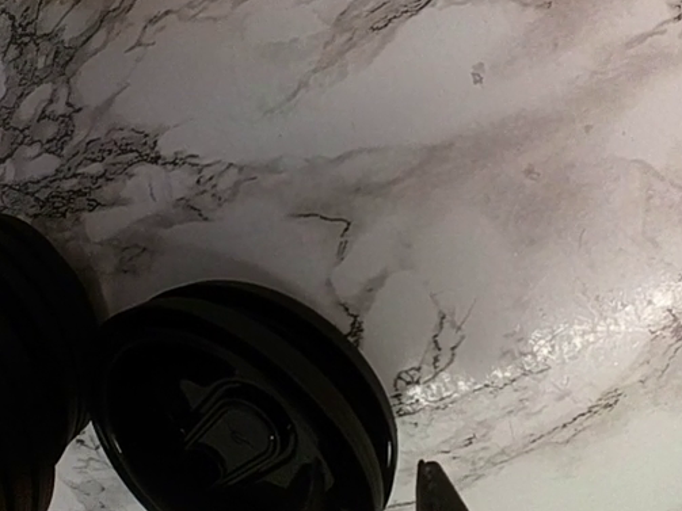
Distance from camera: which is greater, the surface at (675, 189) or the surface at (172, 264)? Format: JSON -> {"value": "surface at (172, 264)"}
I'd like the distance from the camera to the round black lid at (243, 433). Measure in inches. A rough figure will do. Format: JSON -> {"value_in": 5}
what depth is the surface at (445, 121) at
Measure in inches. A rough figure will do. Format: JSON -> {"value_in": 4}
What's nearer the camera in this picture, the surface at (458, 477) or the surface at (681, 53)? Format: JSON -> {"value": "surface at (681, 53)"}
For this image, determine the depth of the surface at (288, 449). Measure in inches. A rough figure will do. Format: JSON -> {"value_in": 5}
